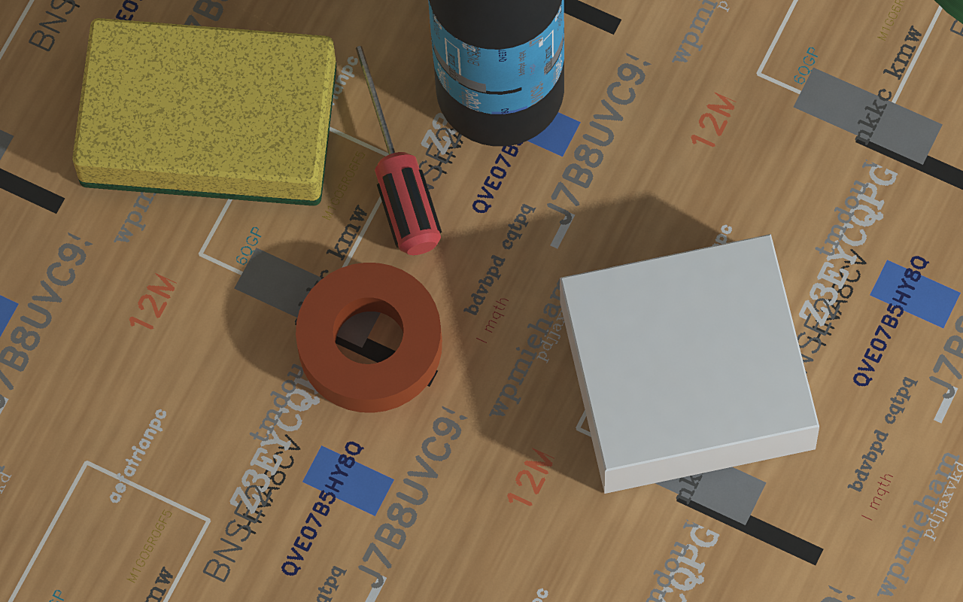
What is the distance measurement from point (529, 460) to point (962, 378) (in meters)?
0.20

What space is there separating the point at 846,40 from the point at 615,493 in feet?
0.81

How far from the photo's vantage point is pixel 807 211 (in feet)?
6.46

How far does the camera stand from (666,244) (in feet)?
6.45

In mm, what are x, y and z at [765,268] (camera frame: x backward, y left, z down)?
(-1923, -128, -15)

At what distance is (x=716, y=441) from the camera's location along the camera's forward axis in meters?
1.90

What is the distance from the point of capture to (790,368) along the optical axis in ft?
6.25

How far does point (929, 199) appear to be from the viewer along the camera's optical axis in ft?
6.46

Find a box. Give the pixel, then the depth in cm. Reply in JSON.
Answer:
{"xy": [688, 363], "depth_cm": 190.8}

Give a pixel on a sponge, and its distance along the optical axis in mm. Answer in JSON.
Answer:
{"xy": [205, 111], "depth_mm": 1958}

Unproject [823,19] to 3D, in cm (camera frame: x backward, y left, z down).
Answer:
(-200.1, -16.0, -13.2)

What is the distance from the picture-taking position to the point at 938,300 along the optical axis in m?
1.95

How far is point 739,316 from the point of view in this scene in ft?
6.28

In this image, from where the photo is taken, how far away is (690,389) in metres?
1.90

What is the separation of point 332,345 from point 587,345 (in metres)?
0.12

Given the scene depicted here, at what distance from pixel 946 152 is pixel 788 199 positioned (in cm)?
7.7
